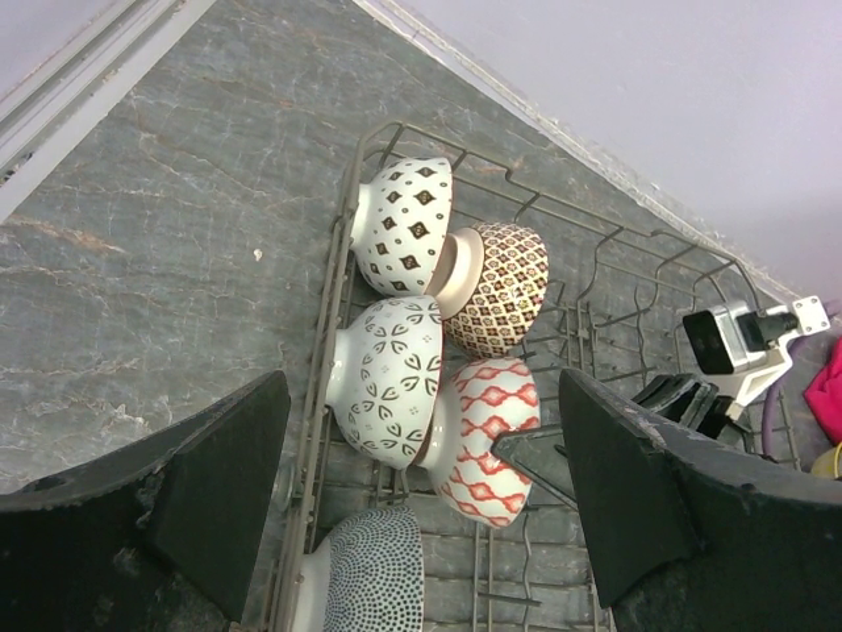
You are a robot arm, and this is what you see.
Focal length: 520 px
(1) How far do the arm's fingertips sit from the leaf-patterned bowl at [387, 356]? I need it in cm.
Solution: Around 15.0 cm, I'd say.
